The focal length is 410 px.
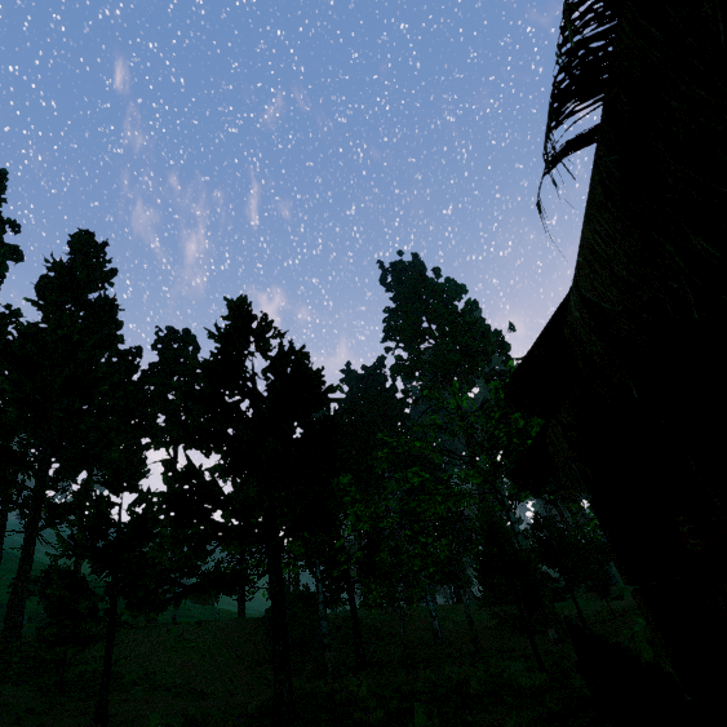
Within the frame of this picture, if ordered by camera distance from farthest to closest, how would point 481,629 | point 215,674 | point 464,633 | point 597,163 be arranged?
1. point 464,633
2. point 481,629
3. point 215,674
4. point 597,163

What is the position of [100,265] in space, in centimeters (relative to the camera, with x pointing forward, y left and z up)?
(3816, 2444, 910)

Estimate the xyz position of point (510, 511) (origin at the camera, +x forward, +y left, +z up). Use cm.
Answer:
(2178, -781, -788)

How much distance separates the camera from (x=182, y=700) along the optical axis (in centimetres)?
1637

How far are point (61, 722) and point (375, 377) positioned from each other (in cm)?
5715

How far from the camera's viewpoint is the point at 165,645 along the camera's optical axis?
21.3 meters

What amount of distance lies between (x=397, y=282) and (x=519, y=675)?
208 ft

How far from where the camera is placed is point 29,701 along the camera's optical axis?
14824 mm

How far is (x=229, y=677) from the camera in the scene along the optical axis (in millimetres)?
20780

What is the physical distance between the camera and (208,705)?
14283mm

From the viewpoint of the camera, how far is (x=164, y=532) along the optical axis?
15080 mm

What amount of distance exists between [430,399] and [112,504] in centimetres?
4399

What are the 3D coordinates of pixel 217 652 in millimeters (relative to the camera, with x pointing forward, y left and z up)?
(21678, 7960, -15791)

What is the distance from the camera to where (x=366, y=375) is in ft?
220

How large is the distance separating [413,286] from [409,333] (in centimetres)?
841

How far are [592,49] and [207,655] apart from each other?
88.9 ft

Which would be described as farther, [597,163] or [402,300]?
[402,300]

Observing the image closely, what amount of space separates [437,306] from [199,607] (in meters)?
58.0

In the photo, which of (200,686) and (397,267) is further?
(397,267)

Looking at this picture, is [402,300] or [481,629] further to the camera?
[402,300]

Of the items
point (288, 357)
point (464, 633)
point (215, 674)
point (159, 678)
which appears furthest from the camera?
point (464, 633)

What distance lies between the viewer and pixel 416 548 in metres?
24.2

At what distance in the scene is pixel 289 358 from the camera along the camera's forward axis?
10.2 meters
